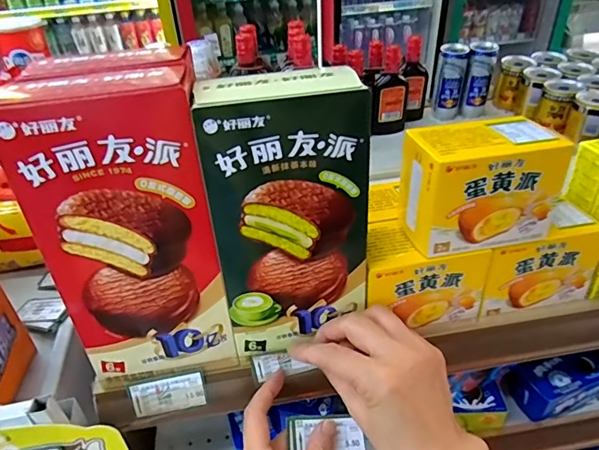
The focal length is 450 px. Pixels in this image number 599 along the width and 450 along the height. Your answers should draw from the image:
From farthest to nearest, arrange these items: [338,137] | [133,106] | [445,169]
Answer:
[445,169] → [338,137] → [133,106]

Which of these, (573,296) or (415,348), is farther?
(573,296)

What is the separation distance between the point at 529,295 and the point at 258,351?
0.831ft

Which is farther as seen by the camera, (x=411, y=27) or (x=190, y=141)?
(x=411, y=27)

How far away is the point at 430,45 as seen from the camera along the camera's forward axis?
91.92 inches

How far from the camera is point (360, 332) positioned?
0.338 meters

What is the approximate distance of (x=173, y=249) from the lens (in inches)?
12.36

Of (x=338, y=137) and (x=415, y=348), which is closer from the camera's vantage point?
(x=338, y=137)

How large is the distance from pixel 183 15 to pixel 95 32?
0.413 m

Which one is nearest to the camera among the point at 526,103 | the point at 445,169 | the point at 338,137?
the point at 338,137

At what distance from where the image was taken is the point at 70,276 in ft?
1.027

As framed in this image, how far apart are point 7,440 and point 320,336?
0.235 meters

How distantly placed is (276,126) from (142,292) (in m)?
0.157

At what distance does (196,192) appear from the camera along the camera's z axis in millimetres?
296

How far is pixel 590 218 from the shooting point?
404 mm

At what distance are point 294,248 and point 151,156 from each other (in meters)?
0.118

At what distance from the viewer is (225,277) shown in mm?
337

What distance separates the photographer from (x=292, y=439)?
354 millimetres

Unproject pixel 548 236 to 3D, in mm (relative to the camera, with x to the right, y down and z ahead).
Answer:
(207, 9, 378)

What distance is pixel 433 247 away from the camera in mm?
357

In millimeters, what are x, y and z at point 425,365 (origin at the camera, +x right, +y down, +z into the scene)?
(89, 99, 319)

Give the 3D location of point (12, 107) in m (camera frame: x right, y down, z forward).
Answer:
(-0.162, -0.066, 0.248)

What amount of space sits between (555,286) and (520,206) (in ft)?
0.376
